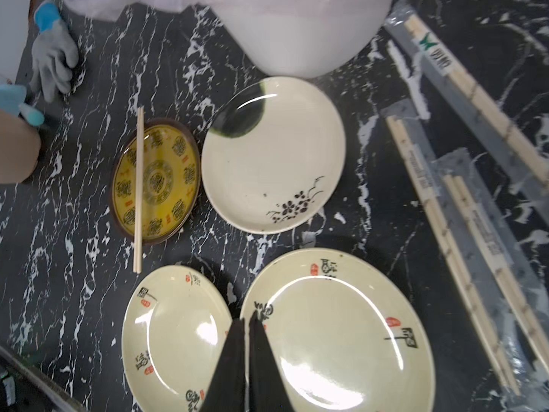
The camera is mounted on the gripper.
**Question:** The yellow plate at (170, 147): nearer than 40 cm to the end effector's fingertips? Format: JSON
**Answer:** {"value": true}

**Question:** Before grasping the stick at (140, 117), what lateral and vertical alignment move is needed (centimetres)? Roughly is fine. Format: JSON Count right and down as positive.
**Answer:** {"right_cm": -15, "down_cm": -2}

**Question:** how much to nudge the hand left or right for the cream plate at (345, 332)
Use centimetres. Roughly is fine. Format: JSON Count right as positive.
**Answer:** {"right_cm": 8}

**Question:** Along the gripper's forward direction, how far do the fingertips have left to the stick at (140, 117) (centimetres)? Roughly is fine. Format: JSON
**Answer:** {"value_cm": 28}

